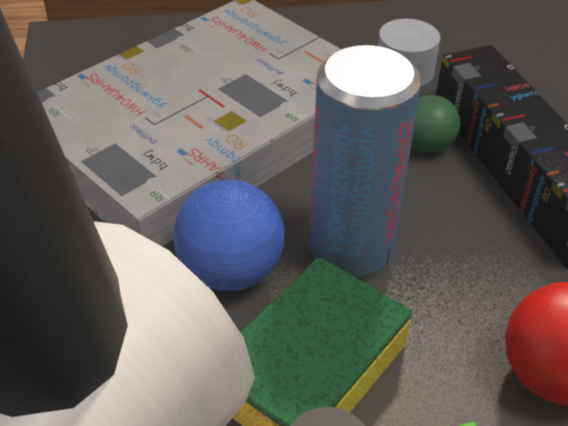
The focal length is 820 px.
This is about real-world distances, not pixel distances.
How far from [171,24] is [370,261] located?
1.051 ft

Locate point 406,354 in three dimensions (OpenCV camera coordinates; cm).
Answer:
(6.8, 7.9, 45.5)

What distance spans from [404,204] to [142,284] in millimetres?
296

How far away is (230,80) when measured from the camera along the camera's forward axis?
22.91 inches

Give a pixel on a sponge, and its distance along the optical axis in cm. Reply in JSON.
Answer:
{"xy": [319, 346], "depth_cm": 42.0}

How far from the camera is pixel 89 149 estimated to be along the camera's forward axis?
20.72 inches

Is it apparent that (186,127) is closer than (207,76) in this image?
Yes

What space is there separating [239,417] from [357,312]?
0.270 ft

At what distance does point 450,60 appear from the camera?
58.3 cm

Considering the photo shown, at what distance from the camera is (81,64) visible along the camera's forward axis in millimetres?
651

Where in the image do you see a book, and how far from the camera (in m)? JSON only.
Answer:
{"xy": [188, 114], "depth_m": 0.553}

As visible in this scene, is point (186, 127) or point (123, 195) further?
point (186, 127)

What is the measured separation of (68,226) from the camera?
23.5 cm

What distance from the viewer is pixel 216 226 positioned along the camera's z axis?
44.3 cm

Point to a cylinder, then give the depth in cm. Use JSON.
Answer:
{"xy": [412, 44], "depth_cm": 61.7}

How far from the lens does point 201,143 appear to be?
1.745 ft

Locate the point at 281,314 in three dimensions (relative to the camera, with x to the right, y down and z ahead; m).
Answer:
(-0.002, 0.054, 0.434)

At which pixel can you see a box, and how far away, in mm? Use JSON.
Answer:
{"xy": [537, 158], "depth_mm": 507}

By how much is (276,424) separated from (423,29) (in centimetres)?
35.8

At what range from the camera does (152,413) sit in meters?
0.262
